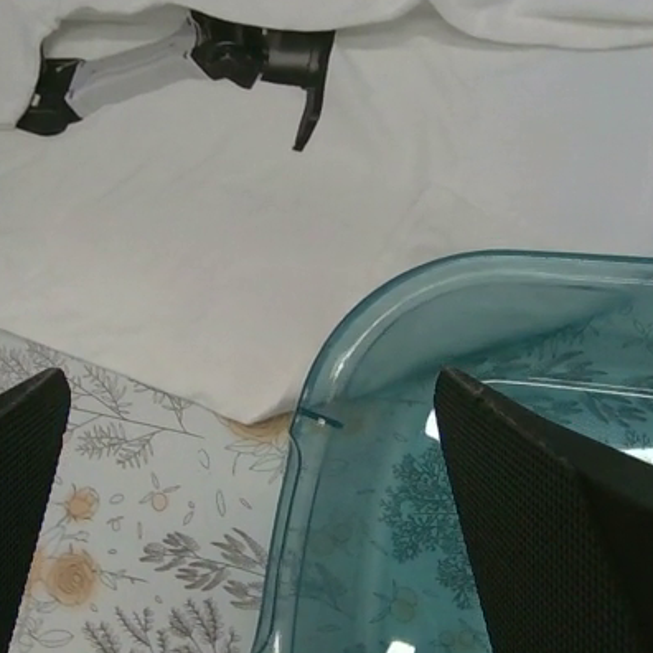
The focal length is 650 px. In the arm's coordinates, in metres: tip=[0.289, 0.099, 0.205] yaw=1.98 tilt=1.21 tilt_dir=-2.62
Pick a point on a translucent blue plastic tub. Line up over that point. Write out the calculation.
Translucent blue plastic tub: at (648, 357)
Going straight down, the gripper lands at: (337, 436)
Gap right in the picture: about 0.134 m
Gap up in the picture: about 0.041 m
Picture right, in the arm's axes = (cos(yaw), sin(yaw)) = (cos(1.98), sin(1.98)) = (-0.398, 0.917)
Picture up, in the arm's axes = (-sin(yaw), cos(yaw)) = (-0.917, -0.398)
Move = gap right * picture right + gap up * picture up = 0.134 * (-0.398, 0.917) + 0.041 * (-0.917, -0.398) = (-0.091, 0.107) m
New position = tip + move = (0.289, 0.099) + (-0.091, 0.107) = (0.198, 0.206) m
Distance to move = sqrt((-0.091)^2 + 0.107^2) = 0.140 m
Lined up already (within 0.02 m)? 0.140 >= 0.02, so no
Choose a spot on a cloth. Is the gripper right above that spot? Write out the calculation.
Cloth: at (516, 68)
Going straight down, the gripper lands at: (337, 436)
Gap right in the picture: about 0.096 m
Gap up in the picture: about 0.206 m
Picture right, in the arm's axes = (cos(yaw), sin(yaw)) = (cos(1.98), sin(1.98)) = (-0.398, 0.917)
Picture up, in the arm's axes = (-sin(yaw), cos(yaw)) = (-0.917, -0.398)
Move = gap right * picture right + gap up * picture up = 0.096 * (-0.398, 0.917) + 0.206 * (-0.917, -0.398) = (-0.227, 0.006) m
New position = tip + move = (0.289, 0.099) + (-0.227, 0.006) = (0.062, 0.105) m
Distance to move = sqrt((-0.227)^2 + 0.006^2) = 0.227 m
Lined up (within 0.02 m)? 0.227 >= 0.02, so no
